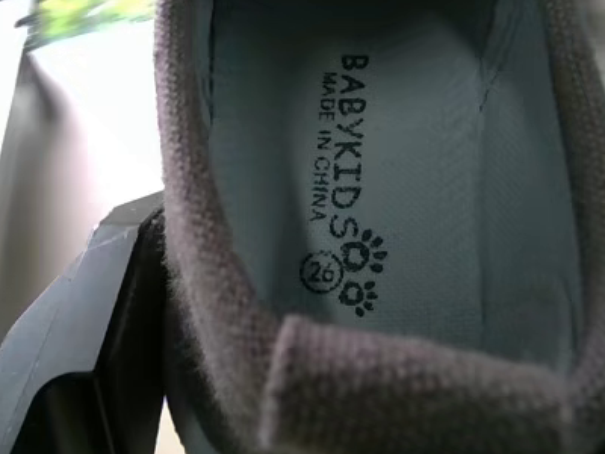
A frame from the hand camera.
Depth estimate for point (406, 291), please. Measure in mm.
roughly 107 mm
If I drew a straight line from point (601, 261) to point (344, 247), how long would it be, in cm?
roughly 5.5 cm
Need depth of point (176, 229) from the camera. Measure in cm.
roughly 6.0 cm
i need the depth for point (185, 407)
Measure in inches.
roughly 2.8 in
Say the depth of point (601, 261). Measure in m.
roughly 0.062 m
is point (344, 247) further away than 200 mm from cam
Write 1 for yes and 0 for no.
0
